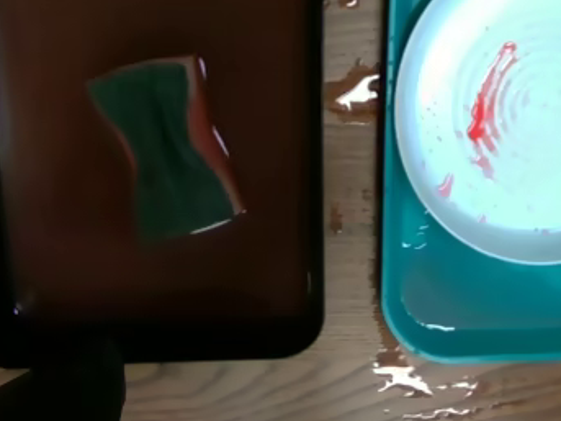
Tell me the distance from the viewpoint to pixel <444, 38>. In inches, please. About 11.1in
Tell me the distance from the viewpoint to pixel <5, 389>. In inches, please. About 3.1in
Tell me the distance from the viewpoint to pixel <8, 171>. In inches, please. About 12.6in
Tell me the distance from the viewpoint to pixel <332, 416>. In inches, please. About 14.0in
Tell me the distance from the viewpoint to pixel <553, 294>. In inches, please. About 12.8in
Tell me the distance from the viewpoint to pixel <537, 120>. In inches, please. About 11.6in
